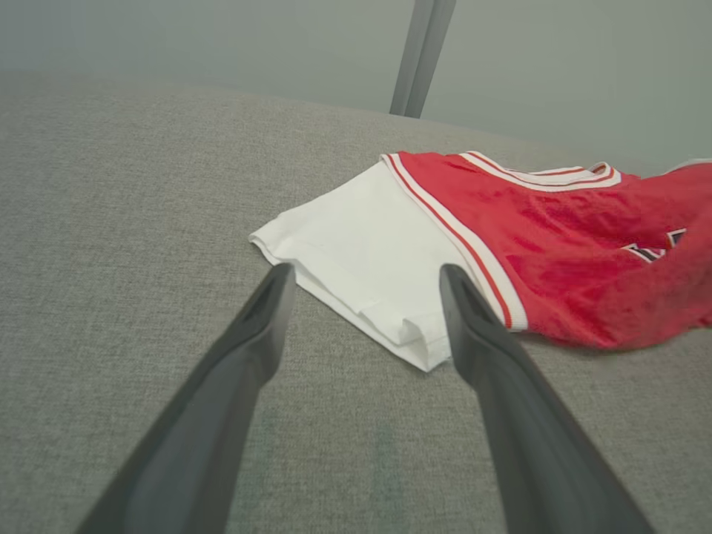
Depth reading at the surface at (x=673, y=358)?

It's 20.4 cm away.

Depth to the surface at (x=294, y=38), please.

Depth: 60.7 cm.

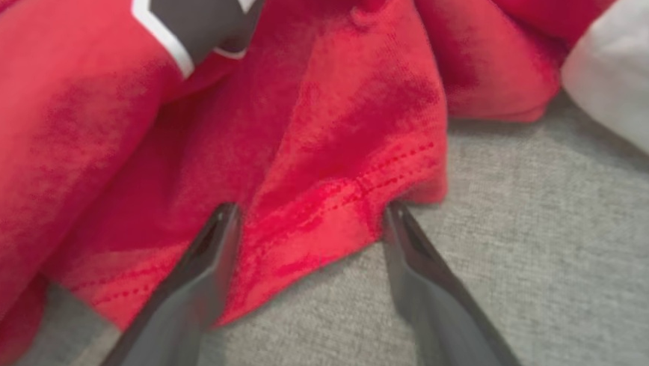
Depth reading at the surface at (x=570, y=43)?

It's 10.2 cm away.

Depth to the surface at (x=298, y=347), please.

Depth: 8.5 cm.

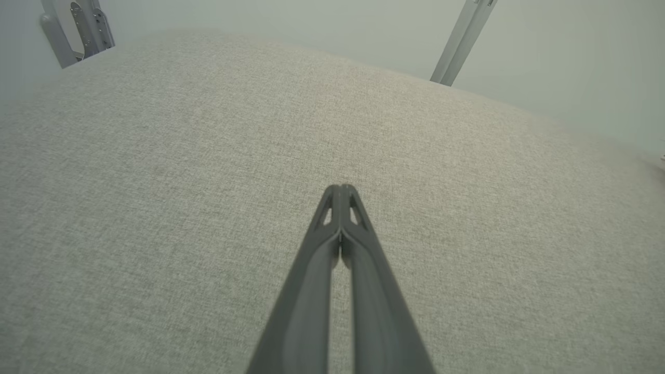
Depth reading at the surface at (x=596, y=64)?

It's 63.3 cm away.

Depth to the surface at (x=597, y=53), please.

Depth: 61.7 cm.

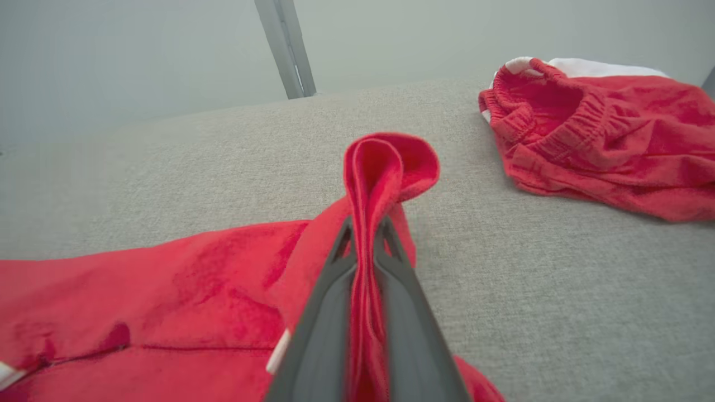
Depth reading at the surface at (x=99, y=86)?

It's 65.3 cm away.

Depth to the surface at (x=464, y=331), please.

Depth: 13.1 cm.

